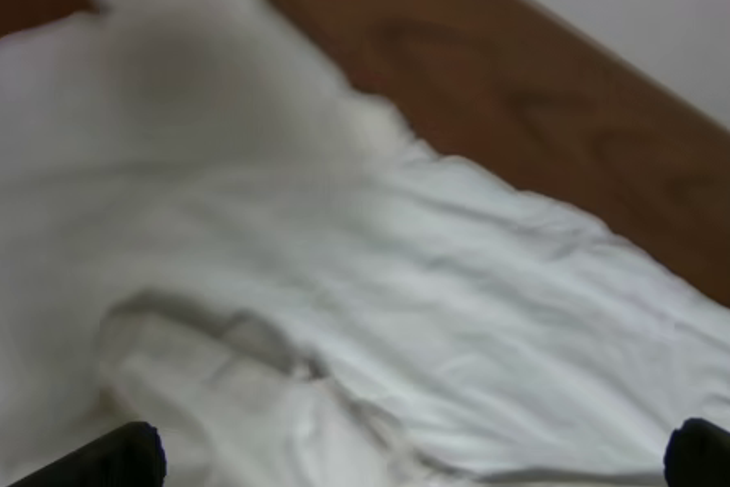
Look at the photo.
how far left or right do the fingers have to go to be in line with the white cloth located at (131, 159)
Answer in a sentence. It's 13.6 cm to the left.
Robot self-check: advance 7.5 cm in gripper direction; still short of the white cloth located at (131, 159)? Yep
